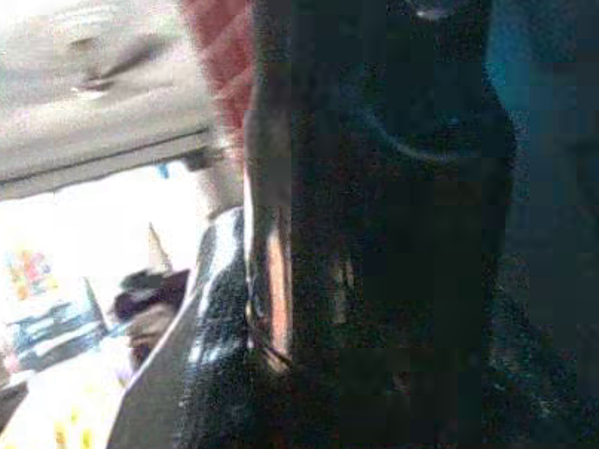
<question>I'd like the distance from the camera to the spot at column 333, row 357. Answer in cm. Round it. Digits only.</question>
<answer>6</answer>
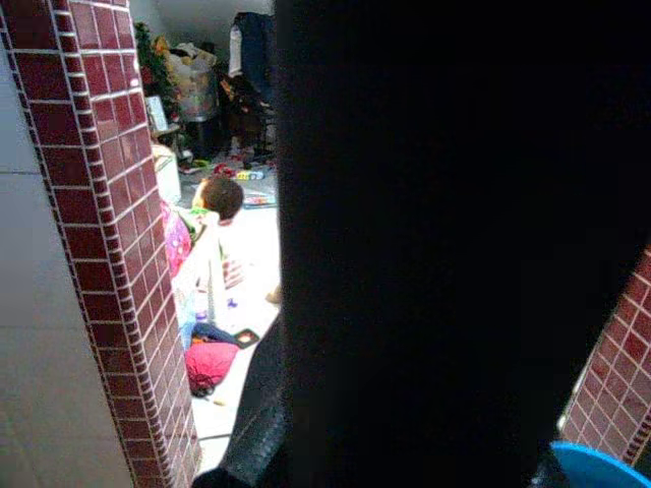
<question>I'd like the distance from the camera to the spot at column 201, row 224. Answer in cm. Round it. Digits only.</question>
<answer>111</answer>
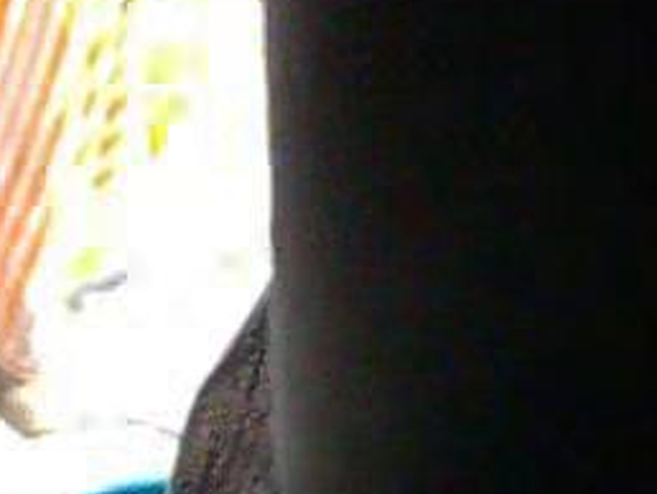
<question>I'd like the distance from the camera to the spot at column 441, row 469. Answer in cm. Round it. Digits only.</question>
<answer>6</answer>
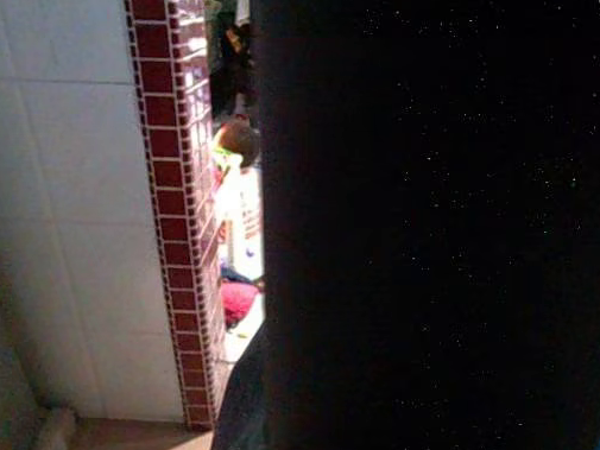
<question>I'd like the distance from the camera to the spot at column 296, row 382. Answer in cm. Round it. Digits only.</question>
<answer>7</answer>
